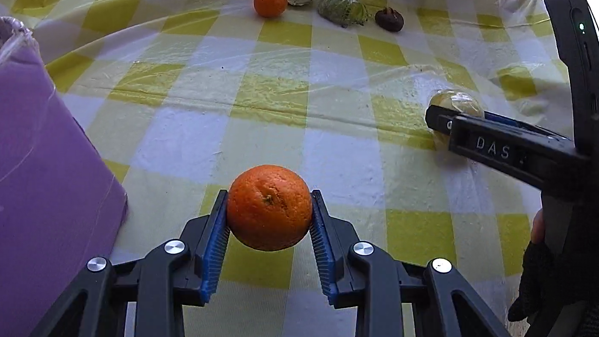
Quick check: width of the orange near [270, 200]?
A. 3.3 centimeters
B. 1.5 centimeters

A

What's the range from the camera to the orange near [270, 200]?
A. 15.5 centimeters
B. 9.4 centimeters

B

